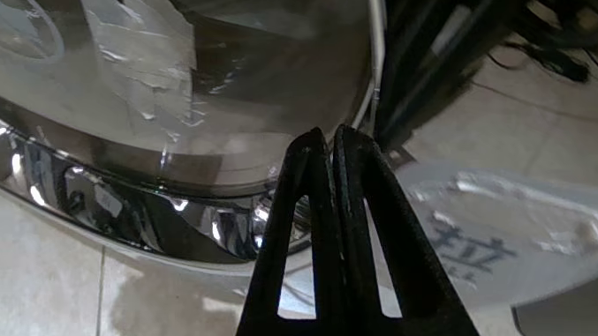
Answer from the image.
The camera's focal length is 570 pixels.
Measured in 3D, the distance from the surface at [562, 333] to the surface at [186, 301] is 47.2 cm.
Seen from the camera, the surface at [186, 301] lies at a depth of 74.0 cm.
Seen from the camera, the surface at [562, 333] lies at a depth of 72.9 cm.
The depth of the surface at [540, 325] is 74.8 cm.
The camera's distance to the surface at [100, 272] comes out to 73.3 cm.
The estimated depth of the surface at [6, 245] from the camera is 72.6 cm.
